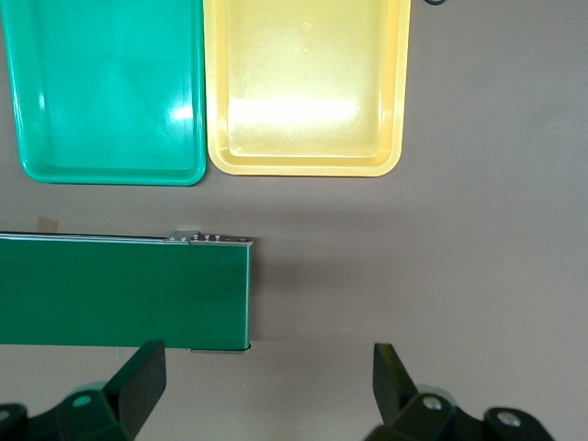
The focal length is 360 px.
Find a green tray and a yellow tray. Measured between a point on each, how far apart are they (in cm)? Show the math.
Green tray: at (107, 73), depth ≈ 48.6 cm
Yellow tray: at (307, 73), depth ≈ 49.2 cm
Offset across the image ≈ 27.6 cm
Depth offset = 49.2 − 48.6 = 0.6 cm
Distance = √(offset across the image² + depth offset²) = √(27.6² + 0.6²) = 27.6 cm
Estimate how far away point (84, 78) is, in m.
0.486
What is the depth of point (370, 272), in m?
0.551
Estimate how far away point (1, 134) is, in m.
0.497
